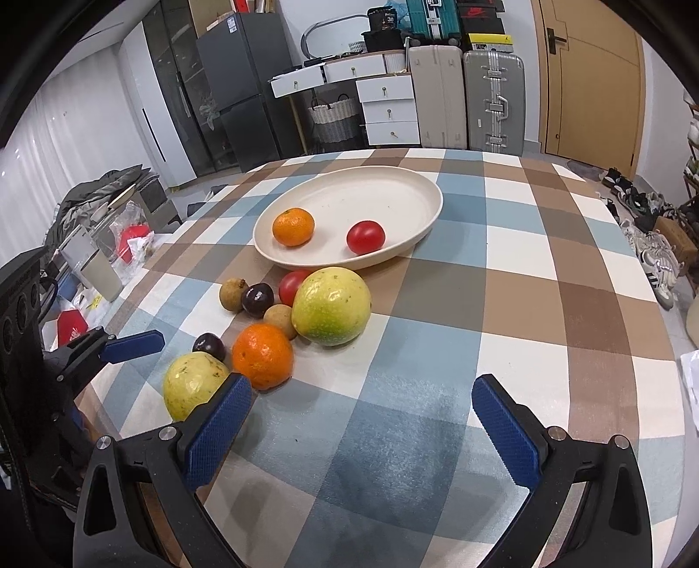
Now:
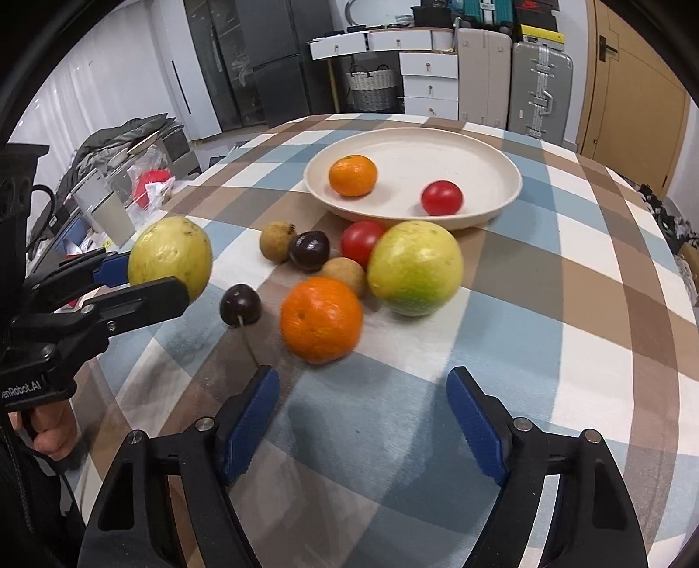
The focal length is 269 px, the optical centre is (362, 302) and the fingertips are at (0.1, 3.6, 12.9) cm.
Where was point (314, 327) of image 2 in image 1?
[252, 363]
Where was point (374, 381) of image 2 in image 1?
[307, 400]
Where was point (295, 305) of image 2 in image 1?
[239, 347]
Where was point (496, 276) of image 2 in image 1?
[417, 299]
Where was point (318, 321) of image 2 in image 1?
[254, 358]
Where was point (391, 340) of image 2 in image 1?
[320, 366]
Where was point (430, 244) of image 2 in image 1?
[331, 287]
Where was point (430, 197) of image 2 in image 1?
[355, 238]
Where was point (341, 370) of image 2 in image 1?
[281, 393]
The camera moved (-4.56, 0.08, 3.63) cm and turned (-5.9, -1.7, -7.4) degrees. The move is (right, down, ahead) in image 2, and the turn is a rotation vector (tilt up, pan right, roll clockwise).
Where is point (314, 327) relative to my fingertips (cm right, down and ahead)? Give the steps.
In image 1: (252, 363)
Lens distortion: too large to triangulate
Estimated depth ≈ 12.5 cm
Right of the camera = (x - centre x) × depth / focal length = (314 - 362) × 12.5 / 269 = -2.2 cm
Down from the camera = (y - centre y) × depth / focal length = (327 - 302) × 12.5 / 269 = 1.2 cm
From the fingertips = (right, down, depth) - fingertips = (-2.2, 1.2, 12.5) - (0.1, 3.6, 12.9) = (-2.3, -2.4, -0.4) cm
Between the fingers? no
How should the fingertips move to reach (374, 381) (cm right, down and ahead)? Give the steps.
In image 1: (307, 400)
Lens distortion: too large to triangulate
Estimated depth ≈ 14.1 cm
Right of the camera ≈ 0.7 cm
Down from the camera ≈ 4.3 cm
From the fingertips = (right, down, depth) - fingertips = (0.7, 4.3, 14.1) - (0.1, 3.6, 12.9) = (0.6, 0.7, 1.2) cm
Between the fingers? maybe
